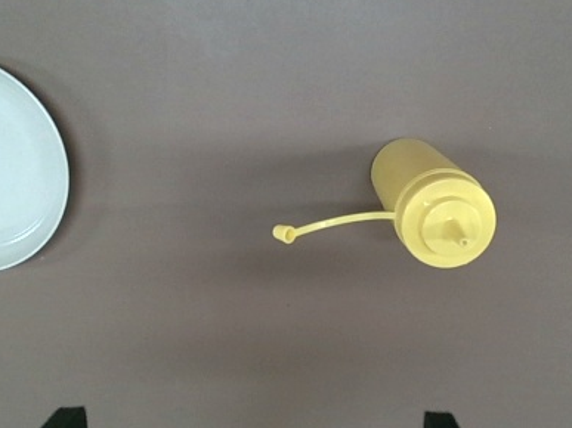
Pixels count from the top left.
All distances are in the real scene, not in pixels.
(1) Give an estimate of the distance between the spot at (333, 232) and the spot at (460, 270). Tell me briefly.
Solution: roughly 12.9 cm
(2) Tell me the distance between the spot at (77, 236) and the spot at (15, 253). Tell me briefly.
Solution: About 5.7 cm apart.
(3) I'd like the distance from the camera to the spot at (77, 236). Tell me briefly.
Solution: Around 54.8 cm.
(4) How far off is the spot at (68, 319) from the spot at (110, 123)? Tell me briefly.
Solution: Straight line: 20.4 cm.
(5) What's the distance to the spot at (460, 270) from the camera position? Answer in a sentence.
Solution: It's about 54.6 cm away.
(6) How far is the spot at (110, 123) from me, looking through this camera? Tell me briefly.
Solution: Roughly 51.7 cm from the viewpoint.
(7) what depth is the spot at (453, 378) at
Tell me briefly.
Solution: Approximately 58.0 cm.
